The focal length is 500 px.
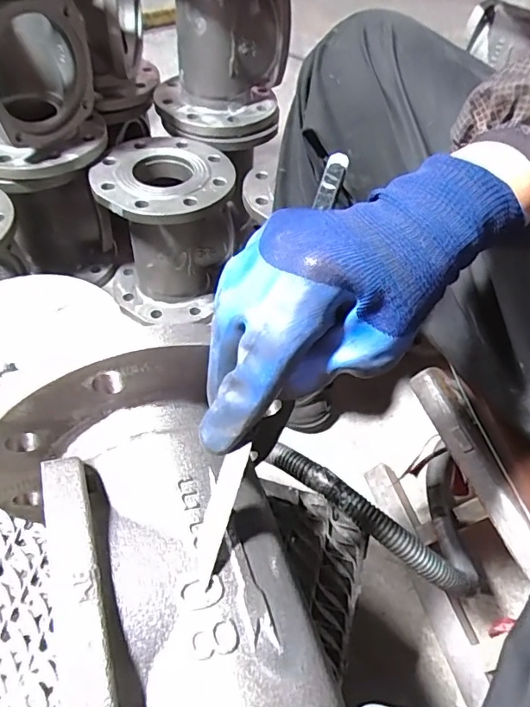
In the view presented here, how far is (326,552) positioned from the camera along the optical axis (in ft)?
1.267

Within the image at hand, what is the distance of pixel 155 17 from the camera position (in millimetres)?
1636

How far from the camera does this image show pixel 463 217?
0.786ft

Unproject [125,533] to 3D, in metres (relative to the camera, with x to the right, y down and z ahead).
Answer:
(-0.064, 0.082, 0.232)

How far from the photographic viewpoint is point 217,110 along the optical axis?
0.782 m

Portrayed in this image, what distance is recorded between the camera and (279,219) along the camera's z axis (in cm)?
25.1

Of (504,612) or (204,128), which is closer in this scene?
(504,612)

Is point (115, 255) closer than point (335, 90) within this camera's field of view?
No

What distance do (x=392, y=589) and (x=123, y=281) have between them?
60.8cm

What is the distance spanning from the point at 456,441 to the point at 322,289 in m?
0.292

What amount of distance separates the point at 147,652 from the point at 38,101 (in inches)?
28.16

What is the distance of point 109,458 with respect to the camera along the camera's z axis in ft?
0.865

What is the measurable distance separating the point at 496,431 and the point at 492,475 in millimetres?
40

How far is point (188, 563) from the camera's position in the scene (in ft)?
0.740

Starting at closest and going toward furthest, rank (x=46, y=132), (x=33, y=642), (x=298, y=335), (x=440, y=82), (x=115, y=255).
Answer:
(x=298, y=335) → (x=33, y=642) → (x=440, y=82) → (x=46, y=132) → (x=115, y=255)

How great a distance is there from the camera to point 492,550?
0.615 metres

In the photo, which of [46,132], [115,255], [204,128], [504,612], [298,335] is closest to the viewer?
[298,335]

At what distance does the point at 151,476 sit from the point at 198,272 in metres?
0.580

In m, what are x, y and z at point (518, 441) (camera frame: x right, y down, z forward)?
(0.214, 0.074, 0.430)

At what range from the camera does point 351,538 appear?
39.6 cm

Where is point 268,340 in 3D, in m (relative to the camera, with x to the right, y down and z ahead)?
(0.002, -0.005, 0.216)

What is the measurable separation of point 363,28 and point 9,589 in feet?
1.646

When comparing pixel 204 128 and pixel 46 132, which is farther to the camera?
pixel 204 128
